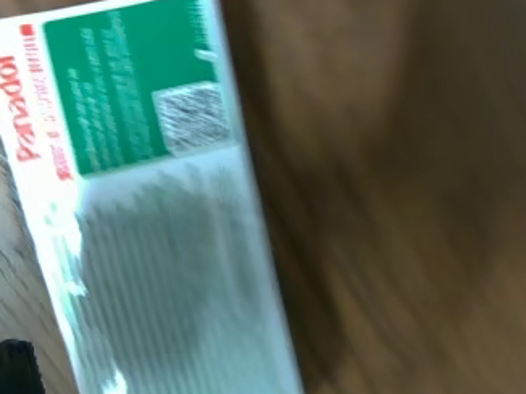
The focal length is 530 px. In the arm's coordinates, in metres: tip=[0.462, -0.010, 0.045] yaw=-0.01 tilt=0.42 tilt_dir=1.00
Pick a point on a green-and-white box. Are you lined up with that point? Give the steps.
Green-and-white box: pixel (107, 79)
Where the gripper would land: (245, 315)
Gap right in the picture ≈ -0.029 m
Gap up in the picture ≈ 0.053 m
Picture right, in the arm's axes = (cos(yaw), sin(yaw)) = (cos(-0.01), sin(-0.01)) = (1.000, -0.010)
Picture up, in the arm's axes = (-sin(yaw), cos(yaw)) = (0.010, 1.000)
Move = gap right × picture right + gap up × picture up = -0.029 × (1.000, -0.010) + 0.053 × (0.010, 1.000) = (-0.028, 0.053) m
Goal = tip + move = (0.462, -0.010) + (-0.028, 0.053) = (0.434, 0.043) m
Distance to move = √((-0.028)² + 0.053²) = 0.060 m
Lined up (within 0.02 m)? 0.060 ≥ 0.02, so no
